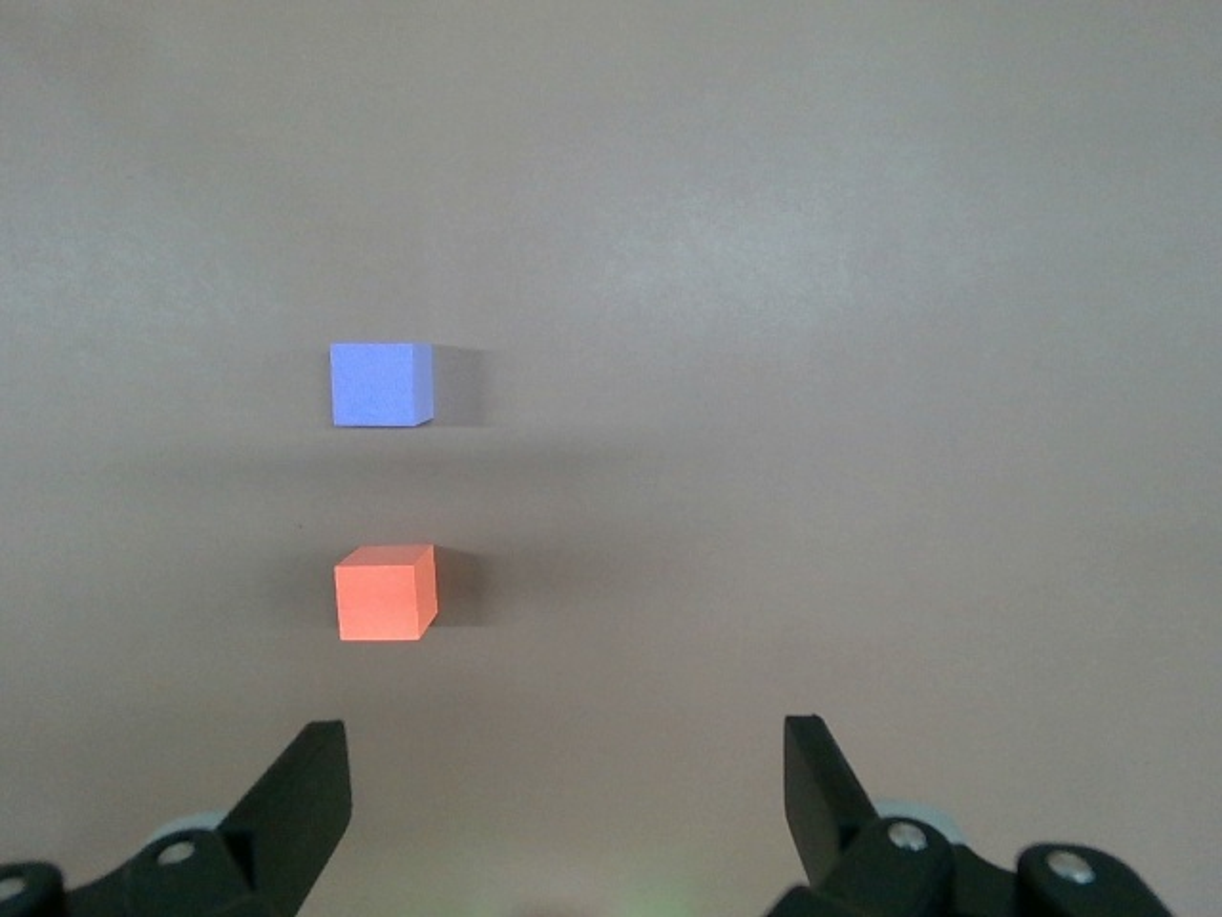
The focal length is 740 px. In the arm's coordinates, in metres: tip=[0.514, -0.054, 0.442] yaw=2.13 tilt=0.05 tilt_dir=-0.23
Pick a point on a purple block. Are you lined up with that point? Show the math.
Purple block: pixel (380, 384)
Where the gripper would land: (615, 453)
Gap right in the picture: about -0.168 m
Gap up in the picture: about 0.060 m
Picture right, in the arm's axes = (cos(yaw), sin(yaw)) = (cos(2.13), sin(2.13)) = (-0.531, 0.848)
Picture up, in the arm's axes = (-sin(yaw), cos(yaw)) = (-0.848, -0.531)
Move = gap right * picture right + gap up * picture up = -0.168 * (-0.531, 0.848) + 0.060 * (-0.848, -0.531) = (0.038, -0.174) m
Target = tip + move = (0.514, -0.054) + (0.038, -0.174) = (0.552, -0.228) m
Length of the move = sqrt(0.038^2 + (-0.174)^2) = 0.178 m
Lined up (within 0.02 m)? 0.178 >= 0.02, so no
